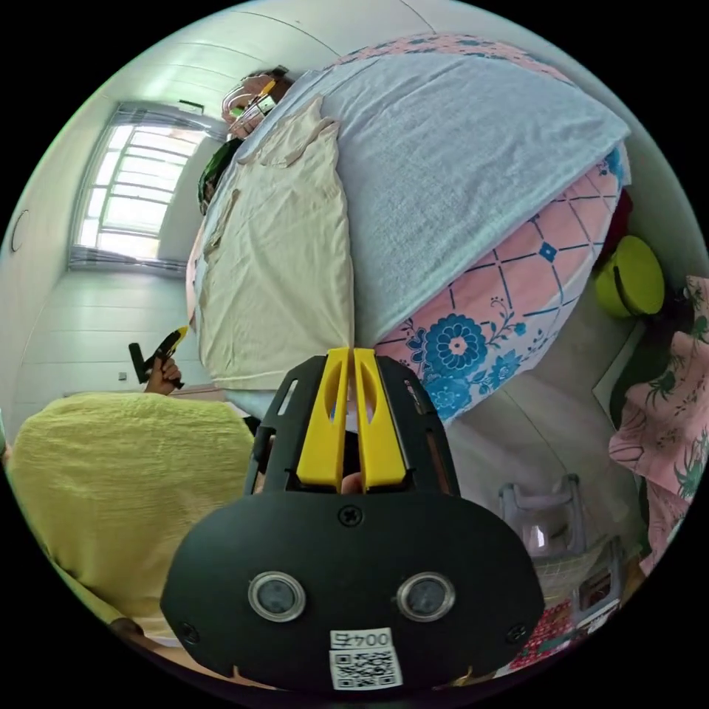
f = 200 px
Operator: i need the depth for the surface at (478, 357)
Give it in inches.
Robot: 7.1
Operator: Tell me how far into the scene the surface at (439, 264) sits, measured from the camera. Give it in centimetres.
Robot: 19.1
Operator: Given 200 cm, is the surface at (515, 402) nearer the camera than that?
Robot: Yes
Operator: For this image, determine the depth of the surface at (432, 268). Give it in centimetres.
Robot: 19.5
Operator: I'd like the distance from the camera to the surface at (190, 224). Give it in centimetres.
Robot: 262.4
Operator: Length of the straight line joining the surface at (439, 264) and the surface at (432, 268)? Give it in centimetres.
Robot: 0.8
